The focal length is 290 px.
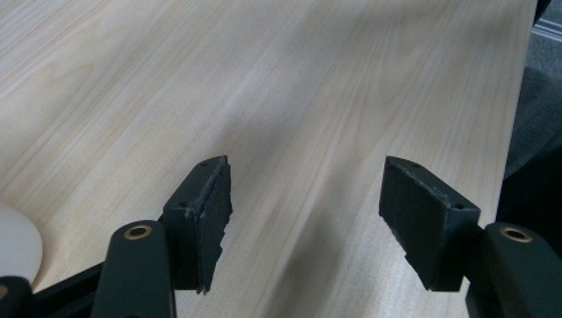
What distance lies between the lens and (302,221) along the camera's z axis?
0.137m

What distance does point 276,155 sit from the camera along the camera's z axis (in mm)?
150

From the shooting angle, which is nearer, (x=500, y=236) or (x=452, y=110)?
(x=500, y=236)

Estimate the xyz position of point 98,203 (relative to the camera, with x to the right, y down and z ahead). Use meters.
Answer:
(-0.089, 0.022, 0.140)

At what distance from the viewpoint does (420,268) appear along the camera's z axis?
0.262 feet

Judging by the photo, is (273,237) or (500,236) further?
(273,237)

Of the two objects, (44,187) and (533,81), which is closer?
(44,187)

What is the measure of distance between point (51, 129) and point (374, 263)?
18.2cm

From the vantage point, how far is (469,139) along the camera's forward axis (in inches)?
6.07

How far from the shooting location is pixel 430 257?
0.076 metres

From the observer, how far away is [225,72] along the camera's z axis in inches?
6.78

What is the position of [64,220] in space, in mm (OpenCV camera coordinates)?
(-104, 29, 136)

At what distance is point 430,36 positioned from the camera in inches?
7.24

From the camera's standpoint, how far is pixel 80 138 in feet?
0.506

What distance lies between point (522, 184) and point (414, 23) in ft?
0.603

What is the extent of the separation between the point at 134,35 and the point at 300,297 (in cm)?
18.4

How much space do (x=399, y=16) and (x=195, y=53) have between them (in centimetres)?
13.6

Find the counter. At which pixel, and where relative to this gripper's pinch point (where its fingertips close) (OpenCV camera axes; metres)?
[332,80], offset (0.020, -0.054, 0.056)
